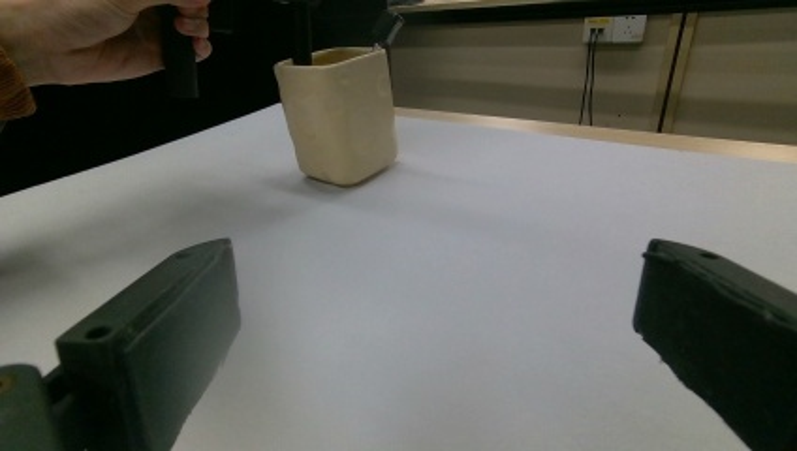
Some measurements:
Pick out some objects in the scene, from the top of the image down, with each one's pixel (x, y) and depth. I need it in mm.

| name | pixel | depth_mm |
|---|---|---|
| white power outlet | [602, 27] | 1255 |
| white power outlet | [630, 29] | 1219 |
| beige cup | [339, 111] | 336 |

